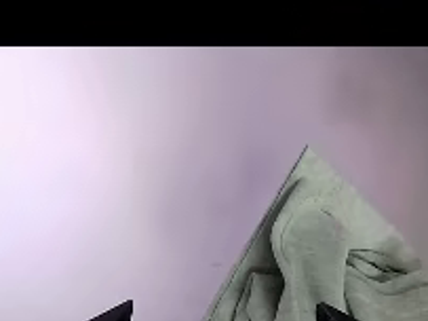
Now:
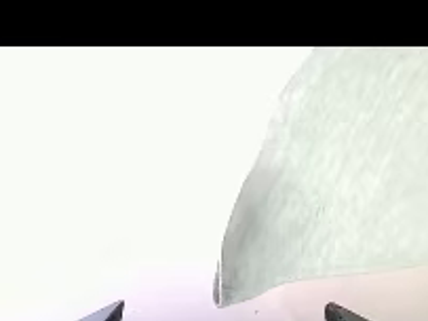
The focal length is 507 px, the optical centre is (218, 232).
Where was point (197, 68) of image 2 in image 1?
out of view
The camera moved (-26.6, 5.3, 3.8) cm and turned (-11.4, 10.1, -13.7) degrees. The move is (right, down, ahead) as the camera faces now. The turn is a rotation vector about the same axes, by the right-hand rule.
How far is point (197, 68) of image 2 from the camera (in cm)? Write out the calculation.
Same point in image 1: out of view, so can't triangulate
Depth by eye: about 16.2 cm
